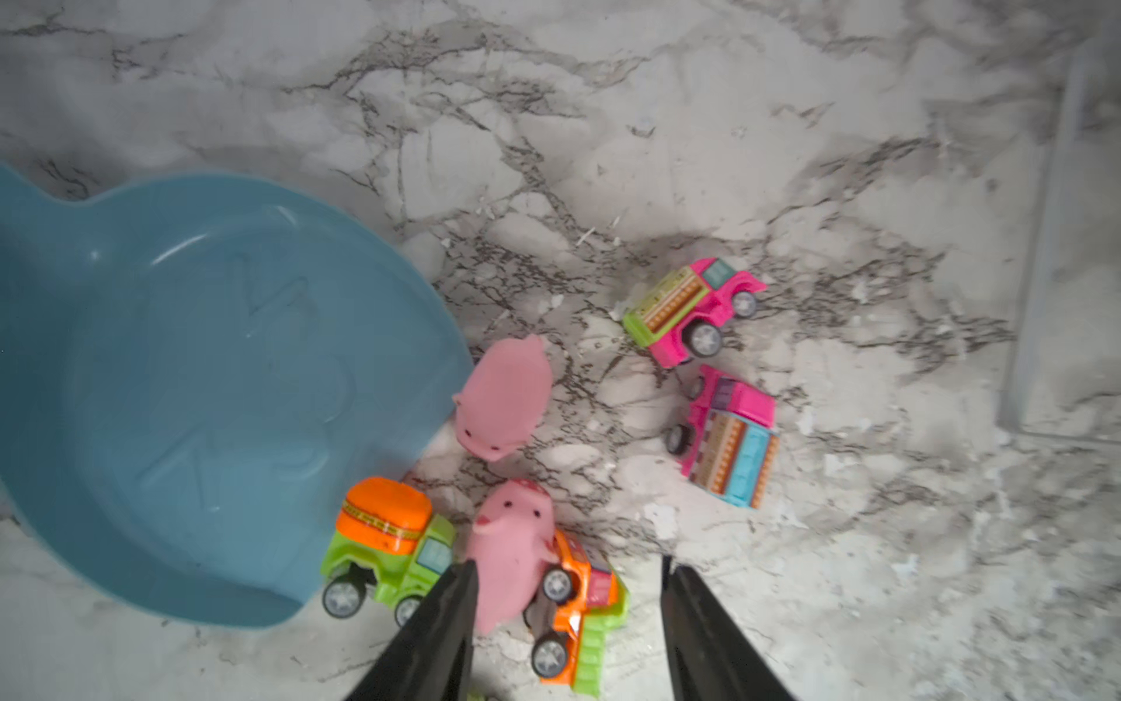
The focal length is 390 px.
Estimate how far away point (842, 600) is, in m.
0.185
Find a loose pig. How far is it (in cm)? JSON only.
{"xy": [503, 398], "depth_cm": 14.7}
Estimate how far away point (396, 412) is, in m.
0.160
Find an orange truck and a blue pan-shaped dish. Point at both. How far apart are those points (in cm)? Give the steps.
Orange truck: pixel (576, 611), depth ≈ 14.3 cm
Blue pan-shaped dish: pixel (182, 395), depth ≈ 14.8 cm
Offset in the image plane ≈ 16.6 cm
Depth offset = 14.8 - 14.3 = 0.5 cm
Distance = √(offset in the image plane² + depth offset²) = √(16.6² + 0.5²) = 16.6 cm
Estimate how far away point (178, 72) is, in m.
0.158
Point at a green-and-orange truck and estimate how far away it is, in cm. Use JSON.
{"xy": [389, 547], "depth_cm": 13.5}
